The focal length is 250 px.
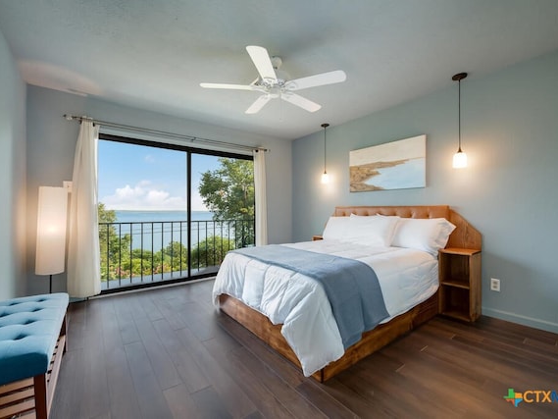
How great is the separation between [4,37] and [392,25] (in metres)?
3.16

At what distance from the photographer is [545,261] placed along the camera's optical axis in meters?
2.39

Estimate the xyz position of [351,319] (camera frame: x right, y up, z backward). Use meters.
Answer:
(0.51, -0.77, -1.77)

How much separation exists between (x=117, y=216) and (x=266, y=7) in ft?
12.0

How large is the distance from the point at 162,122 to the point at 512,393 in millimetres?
4559

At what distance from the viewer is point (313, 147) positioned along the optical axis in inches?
189

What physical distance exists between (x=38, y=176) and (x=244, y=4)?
303cm

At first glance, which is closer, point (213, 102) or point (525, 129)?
point (525, 129)

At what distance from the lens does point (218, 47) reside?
2211mm

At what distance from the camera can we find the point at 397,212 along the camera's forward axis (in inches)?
135

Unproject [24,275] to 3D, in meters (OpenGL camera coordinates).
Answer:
(-2.81, -0.73, -2.79)

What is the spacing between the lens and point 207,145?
13.7 feet

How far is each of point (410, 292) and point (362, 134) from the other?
99.9 inches

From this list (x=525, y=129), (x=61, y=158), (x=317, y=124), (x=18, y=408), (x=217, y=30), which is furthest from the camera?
(x=317, y=124)

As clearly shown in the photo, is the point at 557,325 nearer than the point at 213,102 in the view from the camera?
Yes

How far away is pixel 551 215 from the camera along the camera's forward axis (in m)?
2.34

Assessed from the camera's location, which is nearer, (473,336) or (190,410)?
(190,410)

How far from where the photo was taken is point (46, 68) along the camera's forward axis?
2563mm

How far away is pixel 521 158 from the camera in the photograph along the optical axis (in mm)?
2507

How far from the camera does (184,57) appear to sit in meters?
2.36

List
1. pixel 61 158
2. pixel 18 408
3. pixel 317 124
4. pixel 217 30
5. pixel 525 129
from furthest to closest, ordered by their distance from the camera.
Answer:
1. pixel 317 124
2. pixel 61 158
3. pixel 525 129
4. pixel 217 30
5. pixel 18 408

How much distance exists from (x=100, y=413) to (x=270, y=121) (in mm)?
3810

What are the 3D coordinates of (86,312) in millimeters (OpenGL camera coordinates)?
(-2167, -1163, -2857)
